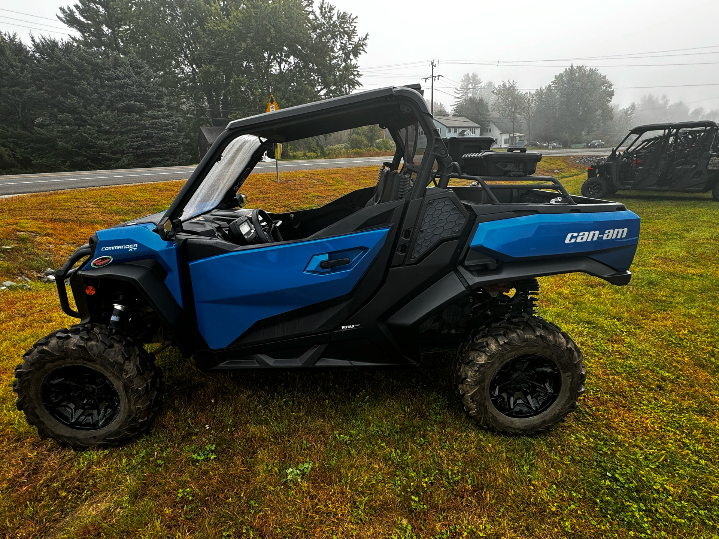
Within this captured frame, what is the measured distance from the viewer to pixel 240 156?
8.97ft

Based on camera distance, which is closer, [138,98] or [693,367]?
[693,367]

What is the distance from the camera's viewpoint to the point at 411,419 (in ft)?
8.57

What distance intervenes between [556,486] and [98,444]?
2668mm

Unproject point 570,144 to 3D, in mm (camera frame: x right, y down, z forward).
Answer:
(28338, -16792, 52250)

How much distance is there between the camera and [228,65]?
3431 cm

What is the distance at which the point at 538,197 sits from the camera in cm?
309

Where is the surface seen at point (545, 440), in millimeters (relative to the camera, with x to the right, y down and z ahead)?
(1150, 1059, 2410)

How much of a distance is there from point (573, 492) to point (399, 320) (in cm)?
128

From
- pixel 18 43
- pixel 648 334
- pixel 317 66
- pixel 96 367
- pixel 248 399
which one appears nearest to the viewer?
pixel 96 367

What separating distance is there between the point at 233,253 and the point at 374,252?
33.0 inches

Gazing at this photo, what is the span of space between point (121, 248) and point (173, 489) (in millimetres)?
1407

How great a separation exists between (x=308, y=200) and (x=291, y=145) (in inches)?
213

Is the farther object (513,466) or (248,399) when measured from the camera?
(248,399)

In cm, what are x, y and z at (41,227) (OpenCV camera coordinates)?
(-547, -73, 671)

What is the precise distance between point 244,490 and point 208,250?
1.36 metres

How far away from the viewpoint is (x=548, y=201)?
2.98 metres

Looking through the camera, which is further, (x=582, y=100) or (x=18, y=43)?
(x=582, y=100)

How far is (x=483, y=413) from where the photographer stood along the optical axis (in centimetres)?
244

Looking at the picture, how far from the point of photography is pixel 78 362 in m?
2.35

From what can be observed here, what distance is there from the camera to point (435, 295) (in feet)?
7.74

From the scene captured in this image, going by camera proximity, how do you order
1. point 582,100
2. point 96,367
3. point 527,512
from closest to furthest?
point 527,512
point 96,367
point 582,100

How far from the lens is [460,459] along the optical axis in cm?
228
